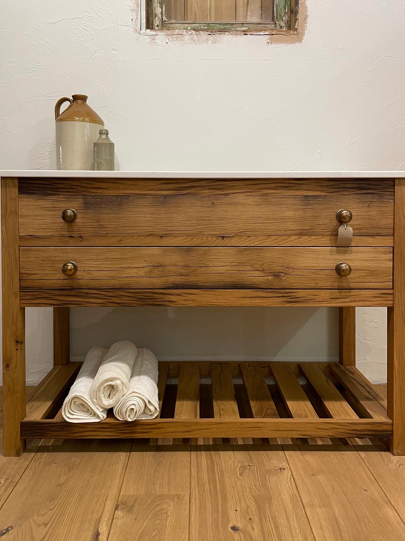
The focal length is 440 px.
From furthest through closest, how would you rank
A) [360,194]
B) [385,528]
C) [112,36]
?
1. [112,36]
2. [360,194]
3. [385,528]

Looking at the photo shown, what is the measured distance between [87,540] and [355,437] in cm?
67

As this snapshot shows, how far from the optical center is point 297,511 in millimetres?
899

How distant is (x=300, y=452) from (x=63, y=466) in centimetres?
60

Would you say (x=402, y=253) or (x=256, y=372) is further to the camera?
(x=256, y=372)

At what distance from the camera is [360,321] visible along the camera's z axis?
1.61 meters

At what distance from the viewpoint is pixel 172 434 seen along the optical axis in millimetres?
1113

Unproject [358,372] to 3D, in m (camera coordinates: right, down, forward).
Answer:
(0.52, 0.34, 1.49)

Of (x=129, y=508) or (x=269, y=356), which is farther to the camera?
(x=269, y=356)

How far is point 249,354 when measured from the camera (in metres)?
1.62

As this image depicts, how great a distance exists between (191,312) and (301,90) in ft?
2.84

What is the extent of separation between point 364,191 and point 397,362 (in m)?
0.43

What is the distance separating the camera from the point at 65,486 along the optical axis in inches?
39.2

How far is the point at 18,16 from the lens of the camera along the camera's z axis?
1508 mm

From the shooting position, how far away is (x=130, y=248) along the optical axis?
3.55 feet

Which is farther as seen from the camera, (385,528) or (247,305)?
(247,305)

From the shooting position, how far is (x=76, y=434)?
43.6 inches

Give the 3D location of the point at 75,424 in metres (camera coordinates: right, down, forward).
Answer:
(-0.32, 0.38, 1.10)

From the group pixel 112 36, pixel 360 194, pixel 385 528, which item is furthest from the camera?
pixel 112 36

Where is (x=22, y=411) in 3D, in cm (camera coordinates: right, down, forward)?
(-45, 36, 112)

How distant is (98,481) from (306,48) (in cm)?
147

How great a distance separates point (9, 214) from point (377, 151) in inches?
47.8

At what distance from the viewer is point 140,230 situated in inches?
42.6
